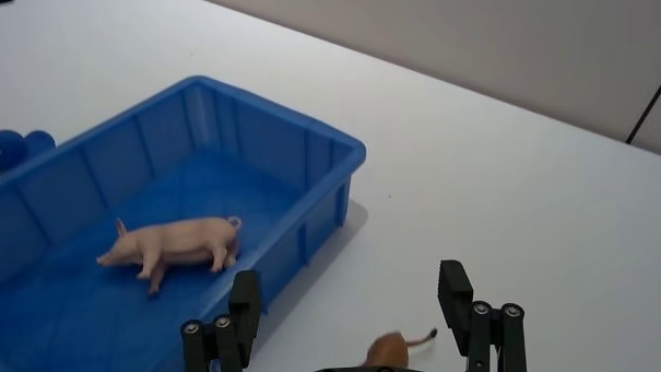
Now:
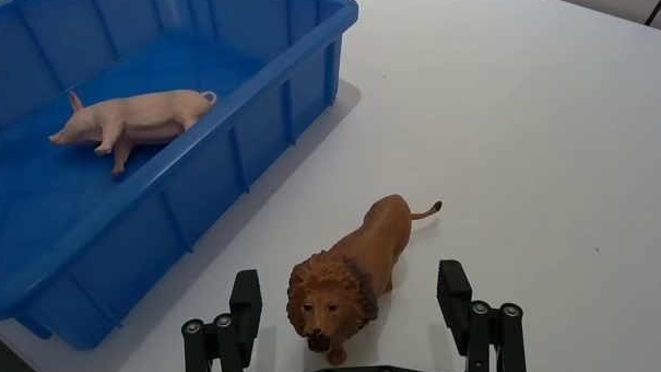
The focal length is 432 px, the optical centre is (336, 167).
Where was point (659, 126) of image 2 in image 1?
[639, 248]
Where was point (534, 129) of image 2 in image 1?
[524, 251]
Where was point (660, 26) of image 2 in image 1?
[641, 145]
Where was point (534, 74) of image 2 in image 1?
[525, 195]
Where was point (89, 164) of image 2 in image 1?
[127, 284]
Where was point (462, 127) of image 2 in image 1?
[459, 249]
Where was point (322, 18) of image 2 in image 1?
[335, 158]
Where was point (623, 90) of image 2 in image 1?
[606, 211]
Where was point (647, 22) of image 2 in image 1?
[628, 140]
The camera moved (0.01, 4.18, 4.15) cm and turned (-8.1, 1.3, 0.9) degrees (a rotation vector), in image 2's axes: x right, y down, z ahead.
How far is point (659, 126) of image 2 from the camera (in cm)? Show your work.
Match in image 1: (639, 248)
Lens distortion: small
Corrected for the turn = (639, 248) rotated by (8.1, -1.3, -0.9) degrees = (621, 181)
Disparity in y = 181 - 126 = 55 px
Pixels from centre = 181 - 167 = 14 px
Depth = (focal length * move down - pixels from centre * move ahead) / disparity = (432 * 4.18 - 14 * 4.15) / 55 = (1805.76 - 58.1) / 55 = 1747.66 / 55 = 31.8 cm
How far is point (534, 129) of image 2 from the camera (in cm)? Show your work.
Match in image 1: (524, 251)
Lens distortion: small
Corrected for the turn = (524, 251) rotated by (8.1, -1.3, -0.9) degrees = (510, 186)
Disparity in y = 186 - 129 = 57 px
Pixels from centre = 186 - 167 = 19 px
Depth = (focal length * move down - pixels from centre * move ahead) / disparity = (432 * 4.18 - 19 * 4.15) / 57 = (1805.76 - 78.85) / 57 = 1726.91 / 57 = 30.3 cm
